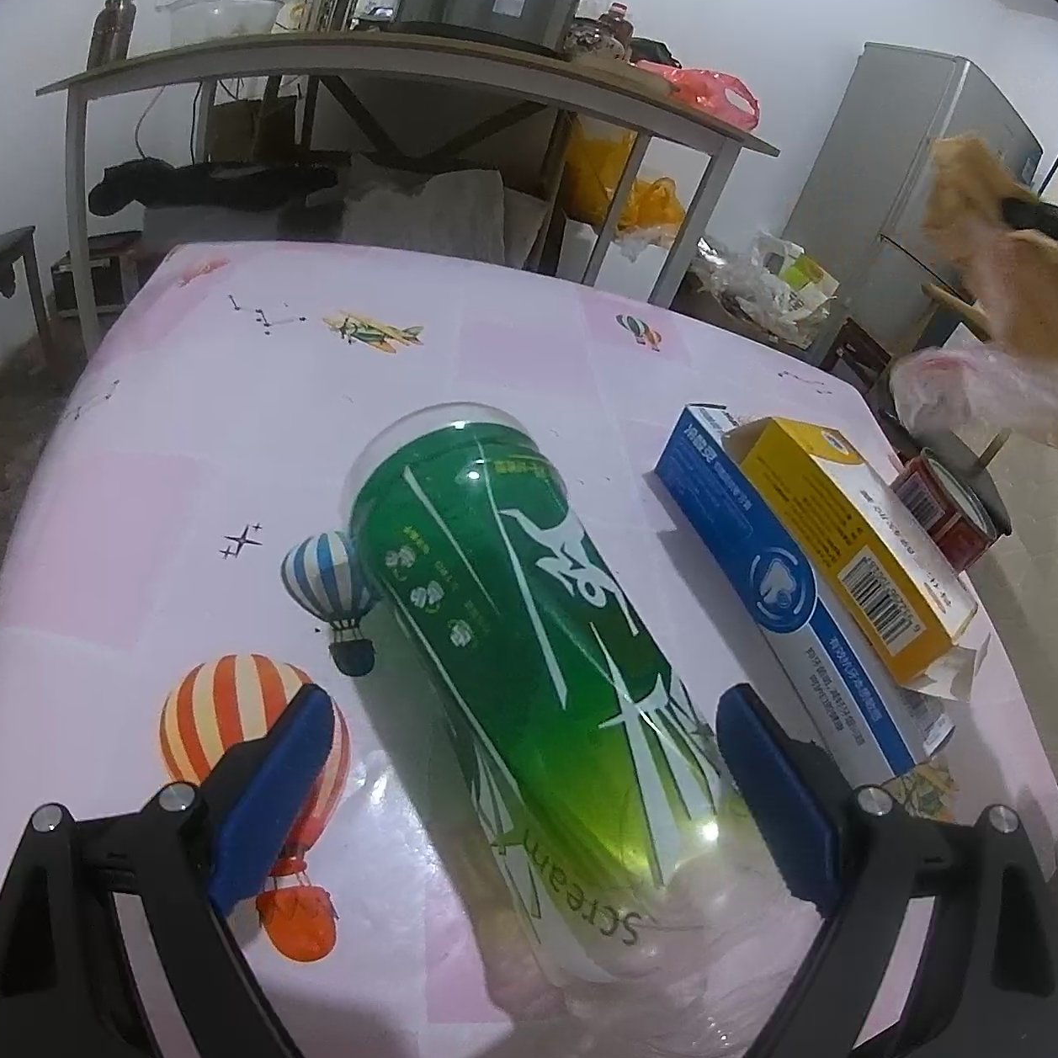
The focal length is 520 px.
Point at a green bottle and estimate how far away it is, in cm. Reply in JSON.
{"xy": [582, 743], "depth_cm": 10.1}
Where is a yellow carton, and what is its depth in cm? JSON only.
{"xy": [880, 564], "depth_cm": 15.2}
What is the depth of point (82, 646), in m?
0.128
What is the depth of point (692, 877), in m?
0.085
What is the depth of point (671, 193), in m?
1.288
